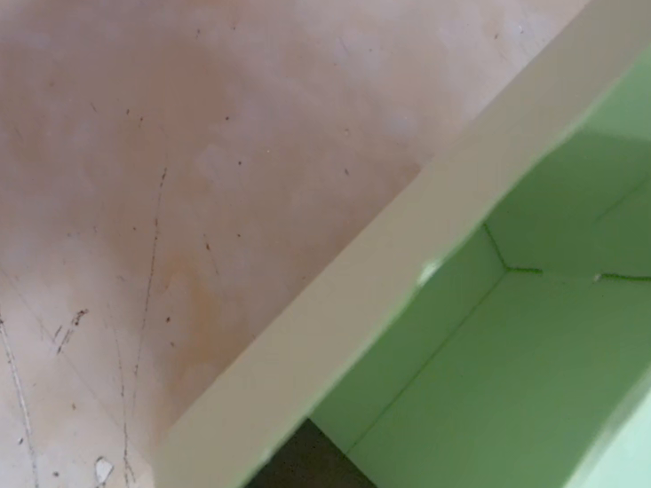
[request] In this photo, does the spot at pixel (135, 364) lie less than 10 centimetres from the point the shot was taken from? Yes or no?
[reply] no
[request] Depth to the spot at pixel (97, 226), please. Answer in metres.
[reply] around 0.191 metres
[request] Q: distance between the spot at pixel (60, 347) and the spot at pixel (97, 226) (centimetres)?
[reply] around 3.9 centimetres
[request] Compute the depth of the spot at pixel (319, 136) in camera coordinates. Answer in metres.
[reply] around 0.241 metres
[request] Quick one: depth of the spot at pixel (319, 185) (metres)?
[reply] around 0.239 metres
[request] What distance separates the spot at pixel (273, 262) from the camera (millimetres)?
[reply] around 225 millimetres
